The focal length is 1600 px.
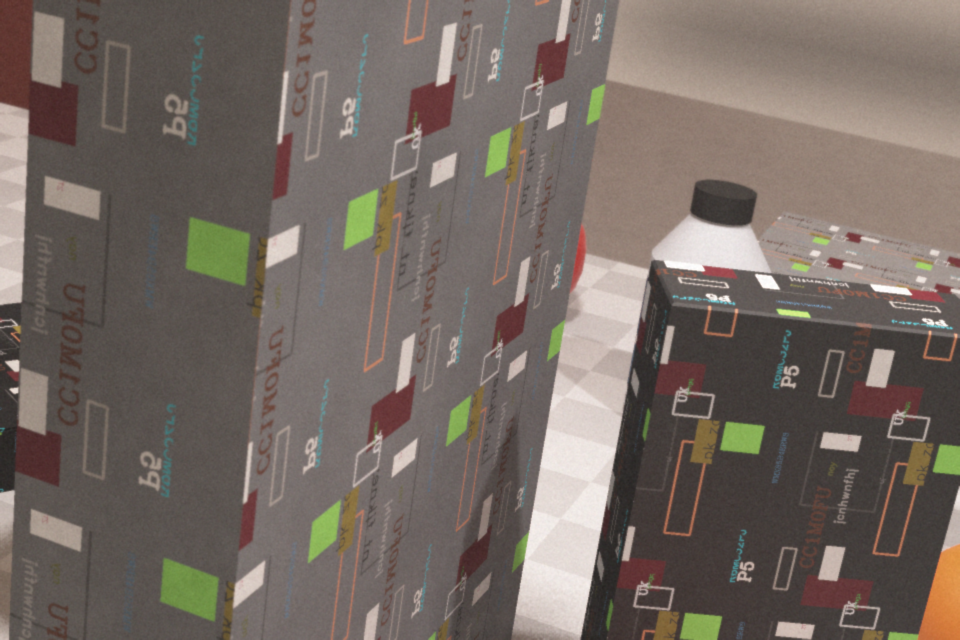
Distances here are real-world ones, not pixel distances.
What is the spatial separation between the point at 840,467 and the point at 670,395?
0.182 feet

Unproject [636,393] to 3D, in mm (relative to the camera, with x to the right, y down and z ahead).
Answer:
(46, 22, 472)

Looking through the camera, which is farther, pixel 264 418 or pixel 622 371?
pixel 622 371

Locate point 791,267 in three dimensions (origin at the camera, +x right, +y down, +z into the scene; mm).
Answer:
(170, -29, 871)

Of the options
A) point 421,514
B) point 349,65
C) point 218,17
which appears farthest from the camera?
point 421,514

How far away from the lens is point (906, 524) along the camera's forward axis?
1.533 ft

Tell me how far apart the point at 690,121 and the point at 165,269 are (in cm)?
469.5

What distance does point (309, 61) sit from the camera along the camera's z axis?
0.323 meters

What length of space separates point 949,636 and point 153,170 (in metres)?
0.347

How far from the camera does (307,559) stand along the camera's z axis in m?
0.390

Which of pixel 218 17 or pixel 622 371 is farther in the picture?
pixel 622 371

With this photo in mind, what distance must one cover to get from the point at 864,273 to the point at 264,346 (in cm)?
60.0

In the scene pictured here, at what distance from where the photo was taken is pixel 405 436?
429 millimetres

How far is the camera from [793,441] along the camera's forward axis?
1.494 ft

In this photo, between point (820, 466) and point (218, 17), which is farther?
point (820, 466)

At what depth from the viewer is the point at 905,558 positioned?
472 millimetres

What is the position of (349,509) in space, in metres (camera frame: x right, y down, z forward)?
(-0.033, 0.048, 0.406)

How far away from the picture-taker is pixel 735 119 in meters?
5.053

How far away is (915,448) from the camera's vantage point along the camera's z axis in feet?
1.503

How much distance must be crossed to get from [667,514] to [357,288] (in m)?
0.136

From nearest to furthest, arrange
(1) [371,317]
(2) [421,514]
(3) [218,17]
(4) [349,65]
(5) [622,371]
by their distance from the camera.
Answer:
(3) [218,17]
(4) [349,65]
(1) [371,317]
(2) [421,514]
(5) [622,371]

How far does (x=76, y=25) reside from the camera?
331mm

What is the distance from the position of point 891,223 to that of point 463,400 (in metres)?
3.866
